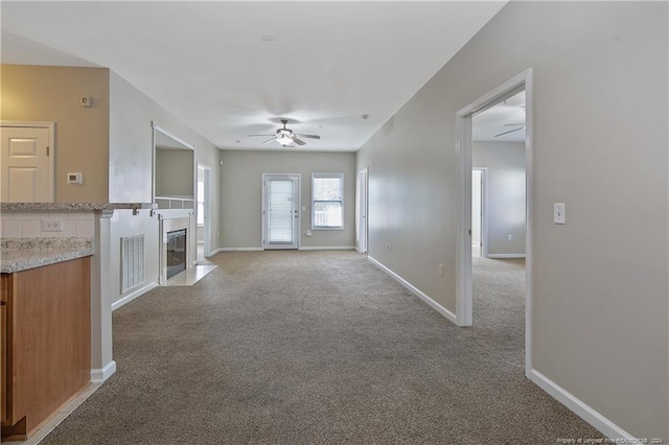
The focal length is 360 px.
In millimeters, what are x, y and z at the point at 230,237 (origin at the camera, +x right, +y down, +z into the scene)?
(-2639, 385, 9141)

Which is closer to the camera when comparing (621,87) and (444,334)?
(621,87)

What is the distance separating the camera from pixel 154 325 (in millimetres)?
3365

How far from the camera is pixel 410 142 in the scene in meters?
4.74

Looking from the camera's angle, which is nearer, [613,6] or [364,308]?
[613,6]

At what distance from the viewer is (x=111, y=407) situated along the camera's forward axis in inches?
77.2

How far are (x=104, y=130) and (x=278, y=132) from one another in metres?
2.73

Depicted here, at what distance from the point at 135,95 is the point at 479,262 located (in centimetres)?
634

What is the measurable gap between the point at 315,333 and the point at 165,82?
327 cm

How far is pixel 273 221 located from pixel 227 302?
5140 mm

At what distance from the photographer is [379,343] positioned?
2.90 metres

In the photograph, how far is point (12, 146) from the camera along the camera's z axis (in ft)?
12.1

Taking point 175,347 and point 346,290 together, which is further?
point 346,290

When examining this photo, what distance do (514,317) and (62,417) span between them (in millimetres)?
3638

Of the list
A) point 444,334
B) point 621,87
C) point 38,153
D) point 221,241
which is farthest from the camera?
point 221,241

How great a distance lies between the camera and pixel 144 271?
471 centimetres

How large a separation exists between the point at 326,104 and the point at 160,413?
4.19 meters

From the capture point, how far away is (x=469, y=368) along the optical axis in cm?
244

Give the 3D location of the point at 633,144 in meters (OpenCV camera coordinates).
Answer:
(1.28, -0.33, 1.54)

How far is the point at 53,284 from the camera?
1.90 m

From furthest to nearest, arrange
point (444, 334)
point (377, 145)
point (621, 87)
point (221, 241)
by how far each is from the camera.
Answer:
1. point (221, 241)
2. point (377, 145)
3. point (444, 334)
4. point (621, 87)

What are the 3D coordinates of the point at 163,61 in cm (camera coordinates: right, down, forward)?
(-167, -158, 352)

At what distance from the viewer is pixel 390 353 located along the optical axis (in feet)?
8.82
